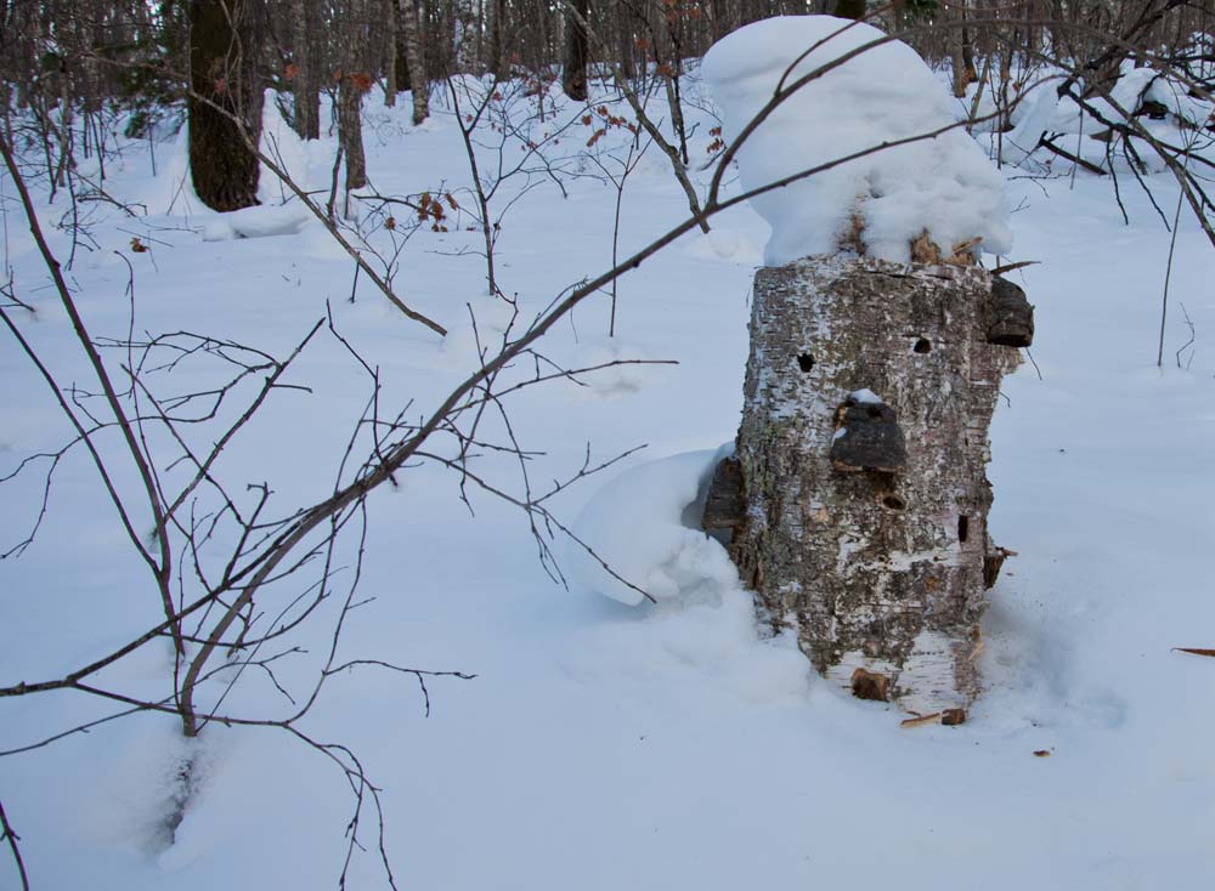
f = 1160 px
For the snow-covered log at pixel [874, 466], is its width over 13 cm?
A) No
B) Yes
B
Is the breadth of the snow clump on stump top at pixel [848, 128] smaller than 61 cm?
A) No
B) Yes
B
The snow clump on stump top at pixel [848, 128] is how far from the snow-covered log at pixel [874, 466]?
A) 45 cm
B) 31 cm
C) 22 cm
A
